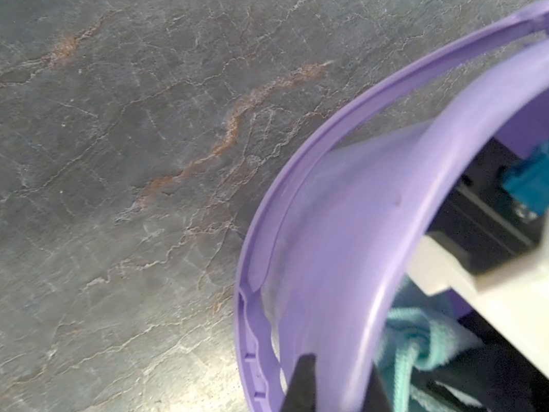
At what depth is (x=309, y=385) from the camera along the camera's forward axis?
76mm

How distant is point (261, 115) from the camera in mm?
266

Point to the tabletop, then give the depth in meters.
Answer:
(40, 138), 0.238 meters

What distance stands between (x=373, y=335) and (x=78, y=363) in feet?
0.772

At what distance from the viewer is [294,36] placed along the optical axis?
27.2 cm

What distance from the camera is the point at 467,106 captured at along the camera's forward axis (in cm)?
6.2

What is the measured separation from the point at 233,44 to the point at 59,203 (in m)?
0.154

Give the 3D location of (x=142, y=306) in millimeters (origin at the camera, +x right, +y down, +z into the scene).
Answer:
(-84, 60, 249)

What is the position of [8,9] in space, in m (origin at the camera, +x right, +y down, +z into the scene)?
(-0.164, -0.117, 0.235)

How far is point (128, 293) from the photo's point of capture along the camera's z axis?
0.811ft

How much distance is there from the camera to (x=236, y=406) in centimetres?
25.9

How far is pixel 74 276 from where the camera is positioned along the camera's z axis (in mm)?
241

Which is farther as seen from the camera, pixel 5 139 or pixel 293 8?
pixel 293 8

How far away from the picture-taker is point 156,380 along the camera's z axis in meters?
0.250

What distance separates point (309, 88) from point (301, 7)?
2.53 inches

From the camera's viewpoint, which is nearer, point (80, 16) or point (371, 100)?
point (371, 100)
